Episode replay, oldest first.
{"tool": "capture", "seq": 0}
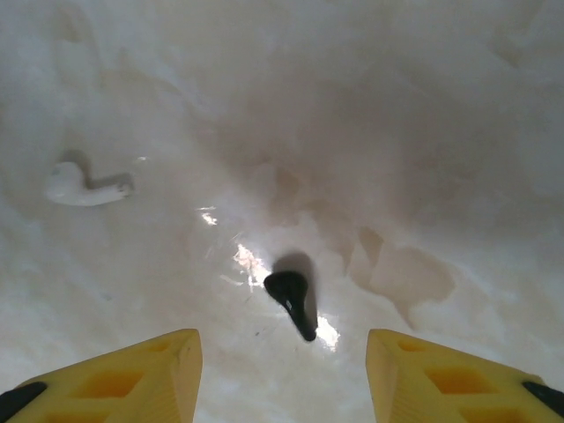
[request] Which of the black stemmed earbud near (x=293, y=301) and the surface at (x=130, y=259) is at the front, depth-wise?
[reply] black stemmed earbud near (x=293, y=301)
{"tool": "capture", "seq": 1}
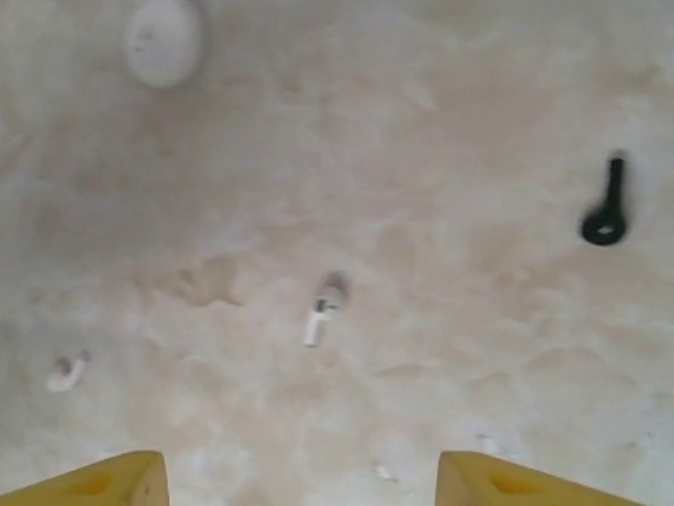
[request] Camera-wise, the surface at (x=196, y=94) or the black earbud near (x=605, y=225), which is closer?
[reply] black earbud near (x=605, y=225)
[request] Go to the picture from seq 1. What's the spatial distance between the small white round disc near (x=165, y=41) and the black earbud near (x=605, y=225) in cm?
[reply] 22.9
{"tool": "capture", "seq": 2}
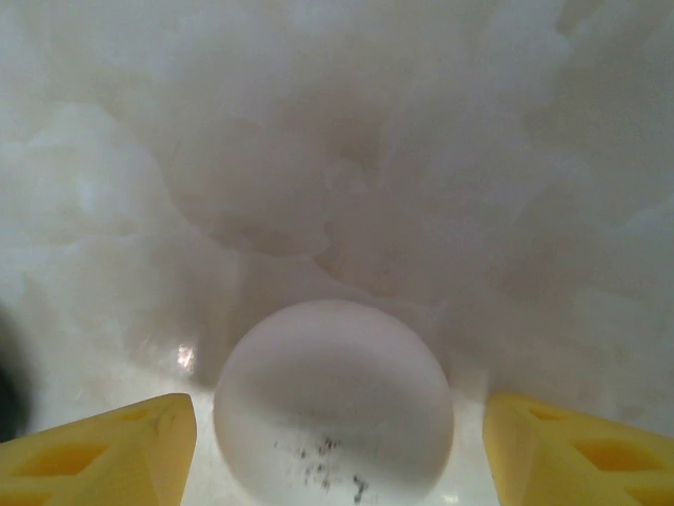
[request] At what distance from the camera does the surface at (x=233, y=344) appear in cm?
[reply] 9.8
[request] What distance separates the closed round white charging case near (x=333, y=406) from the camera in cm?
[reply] 7.7
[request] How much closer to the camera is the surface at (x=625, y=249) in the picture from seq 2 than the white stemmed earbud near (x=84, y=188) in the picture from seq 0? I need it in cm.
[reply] 5.8
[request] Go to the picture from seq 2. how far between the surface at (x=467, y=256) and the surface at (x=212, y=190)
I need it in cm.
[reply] 5.6
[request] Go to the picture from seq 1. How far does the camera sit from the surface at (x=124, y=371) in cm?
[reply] 38.1
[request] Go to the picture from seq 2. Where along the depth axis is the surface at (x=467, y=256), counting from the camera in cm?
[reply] 8.6
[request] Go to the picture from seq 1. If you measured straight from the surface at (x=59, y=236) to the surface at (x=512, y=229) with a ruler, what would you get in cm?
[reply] 28.0
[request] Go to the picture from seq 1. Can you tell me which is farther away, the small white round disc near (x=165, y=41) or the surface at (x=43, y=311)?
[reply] surface at (x=43, y=311)
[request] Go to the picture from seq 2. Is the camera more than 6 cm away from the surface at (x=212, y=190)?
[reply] yes
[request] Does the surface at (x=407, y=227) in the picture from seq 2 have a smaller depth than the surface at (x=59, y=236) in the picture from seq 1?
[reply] yes
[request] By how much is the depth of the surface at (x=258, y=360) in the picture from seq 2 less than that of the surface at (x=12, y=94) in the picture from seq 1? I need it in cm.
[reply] 35.1
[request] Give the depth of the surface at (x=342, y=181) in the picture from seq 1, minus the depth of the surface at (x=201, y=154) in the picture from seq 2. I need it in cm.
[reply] 22.1
